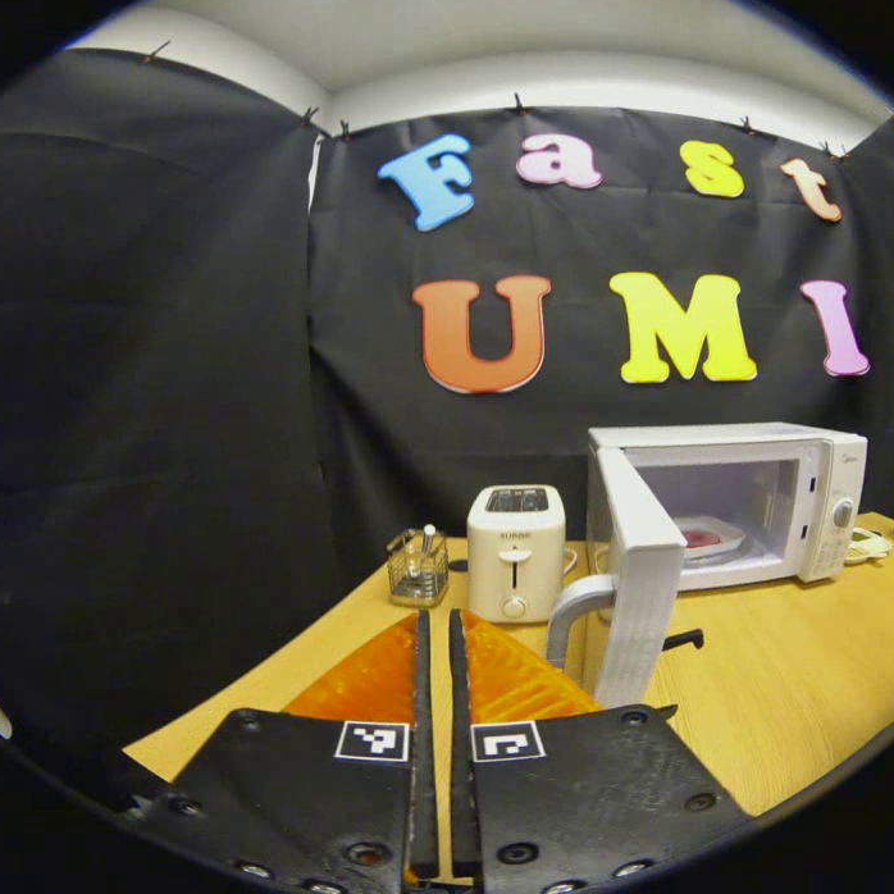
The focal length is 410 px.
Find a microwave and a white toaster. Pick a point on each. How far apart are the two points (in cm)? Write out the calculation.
Microwave: pixel (781, 486), depth ≈ 43.7 cm
White toaster: pixel (514, 520), depth ≈ 43.9 cm
Difference in the image plane ≈ 40.2 cm
Depth difference = 43.9 - 43.7 = 0.2 cm
Distance = √(difference in the image plane² + depth difference²) = √(40.2² + 0.2²) = 40.2 cm
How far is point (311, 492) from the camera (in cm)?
86.9
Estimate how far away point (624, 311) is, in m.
0.82
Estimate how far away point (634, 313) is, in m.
0.81
